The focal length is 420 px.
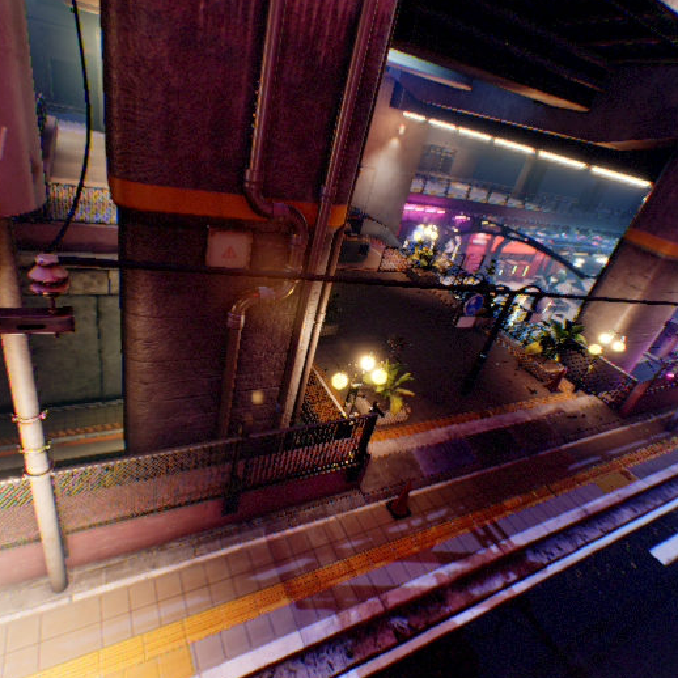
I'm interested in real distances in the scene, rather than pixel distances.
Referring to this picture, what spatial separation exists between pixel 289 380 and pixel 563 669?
20.7 ft

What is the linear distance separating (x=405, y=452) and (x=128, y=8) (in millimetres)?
8493

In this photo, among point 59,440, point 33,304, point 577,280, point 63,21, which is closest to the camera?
point 33,304

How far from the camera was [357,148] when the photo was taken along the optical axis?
19.8ft

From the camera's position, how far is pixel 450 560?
295 inches

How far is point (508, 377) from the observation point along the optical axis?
43.7 ft

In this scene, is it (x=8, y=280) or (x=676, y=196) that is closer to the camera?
(x=8, y=280)

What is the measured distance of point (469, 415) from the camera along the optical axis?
36.2 ft

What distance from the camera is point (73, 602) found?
5603mm

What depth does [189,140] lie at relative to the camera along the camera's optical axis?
4.94 metres

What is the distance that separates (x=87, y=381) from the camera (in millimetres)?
15933

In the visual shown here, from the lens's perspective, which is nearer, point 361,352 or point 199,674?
point 199,674

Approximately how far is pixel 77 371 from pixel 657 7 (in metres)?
19.1

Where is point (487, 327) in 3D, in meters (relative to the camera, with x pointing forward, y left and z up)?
(16.27, -5.76, 0.43)

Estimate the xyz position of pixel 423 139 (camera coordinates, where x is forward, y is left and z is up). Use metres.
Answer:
(26.03, -5.24, 12.39)

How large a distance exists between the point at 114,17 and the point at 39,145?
2.87 metres

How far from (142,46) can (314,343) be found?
17.4 ft

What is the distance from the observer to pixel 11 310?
1.84 m

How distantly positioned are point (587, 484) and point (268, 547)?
7.81 metres

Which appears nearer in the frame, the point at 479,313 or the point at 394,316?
the point at 394,316

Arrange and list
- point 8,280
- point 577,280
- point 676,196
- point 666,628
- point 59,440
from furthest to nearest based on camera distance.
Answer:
point 577,280 > point 59,440 > point 676,196 > point 666,628 > point 8,280

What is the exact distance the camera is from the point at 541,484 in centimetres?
973

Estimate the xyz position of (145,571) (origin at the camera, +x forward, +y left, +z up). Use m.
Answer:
(6.14, 2.84, -3.42)
